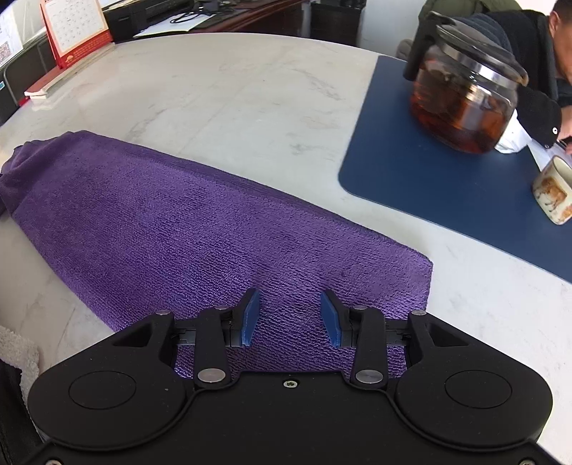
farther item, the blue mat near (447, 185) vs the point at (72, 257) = the blue mat near (447, 185)
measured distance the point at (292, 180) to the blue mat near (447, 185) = 151 millimetres
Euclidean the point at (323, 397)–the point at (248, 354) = 96 millimetres
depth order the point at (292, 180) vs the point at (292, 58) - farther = the point at (292, 58)
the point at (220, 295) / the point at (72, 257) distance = 142 millimetres
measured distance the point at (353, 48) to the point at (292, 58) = 145 millimetres
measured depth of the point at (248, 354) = 133 millimetres
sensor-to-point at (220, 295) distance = 160 millimetres
